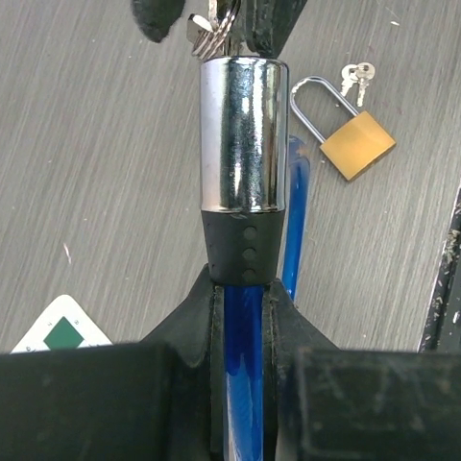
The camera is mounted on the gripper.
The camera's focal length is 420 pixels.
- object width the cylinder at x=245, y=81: 22 millimeters
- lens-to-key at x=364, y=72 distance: 413 millimeters
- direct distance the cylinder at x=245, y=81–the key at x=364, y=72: 352 millimeters
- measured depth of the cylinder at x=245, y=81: 101 millimeters
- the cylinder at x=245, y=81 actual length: 38 millimeters
